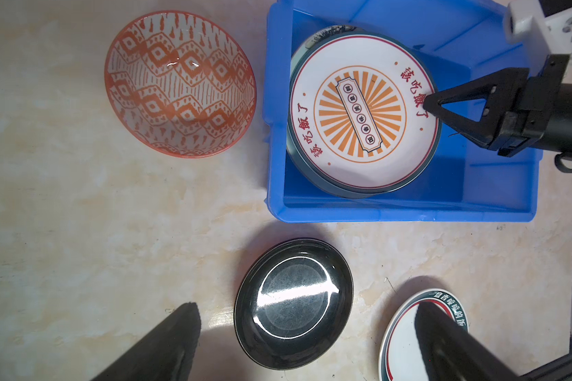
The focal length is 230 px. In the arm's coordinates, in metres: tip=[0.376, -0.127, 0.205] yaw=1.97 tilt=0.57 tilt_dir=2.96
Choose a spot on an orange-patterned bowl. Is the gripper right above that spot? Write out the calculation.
Orange-patterned bowl: pixel (180, 83)
Going straight down, the gripper lands at: (248, 233)
Error right in the image: about -0.070 m
Error up in the image: about 0.152 m
Image right, in the arm's axes = (cos(yaw), sin(yaw)) = (cos(1.97), sin(1.97)) = (-0.389, 0.921)
Image up, in the arm's axes = (-sin(yaw), cos(yaw)) = (-0.921, -0.389)
Move = error right * image right + error up * image up = -0.070 * (-0.389, 0.921) + 0.152 * (-0.921, -0.389) = (-0.113, -0.124) m
Goal = tip + move = (0.376, -0.127) + (-0.113, -0.124) = (0.263, -0.251) m
Distance to move = sqrt((-0.113)^2 + (-0.124)^2) = 0.168 m
Lined up (within 0.02 m)? 0.168 >= 0.02, so no
